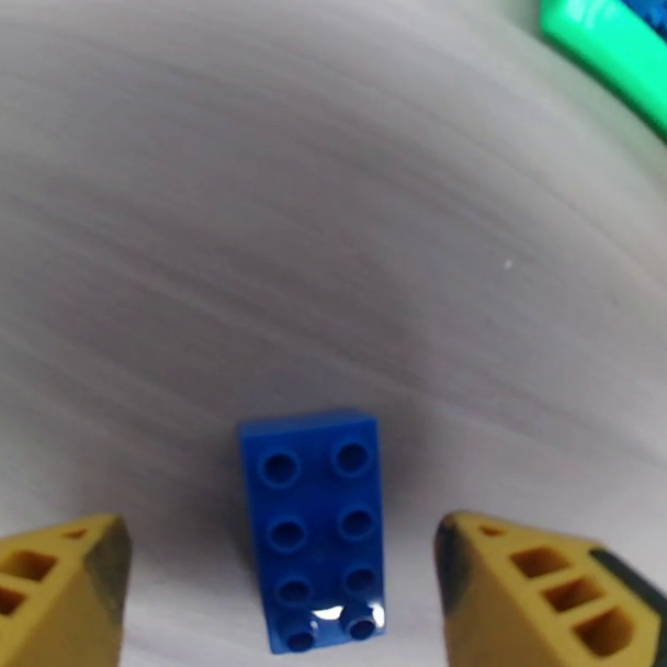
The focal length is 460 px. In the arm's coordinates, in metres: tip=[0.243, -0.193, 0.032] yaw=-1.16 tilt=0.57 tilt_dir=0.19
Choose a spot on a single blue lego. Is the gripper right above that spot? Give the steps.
Single blue lego: pixel (312, 527)
Spot straight below the gripper: (282, 537)
Gap right in the picture ≈ 0.007 m
Gap up in the picture ≈ 0.001 m
Picture right, in the arm's axes = (cos(yaw), sin(yaw)) = (cos(-1.16), sin(-1.16)) = (0.399, -0.917)
Picture up, in the arm's axes = (-sin(yaw), cos(yaw)) = (0.917, 0.399)
Move = gap right * picture right + gap up * picture up = 0.007 * (0.399, -0.917) + 0.001 * (0.917, 0.399) = (0.004, -0.006) m
Goal = tip + move = (0.243, -0.193) + (0.004, -0.006) = (0.247, -0.199) m
Length of the move = sqrt(0.004^2 + (-0.006)^2) = 0.007 m
Lined up (within 0.02 m)? 0.007 < 0.02, so yes
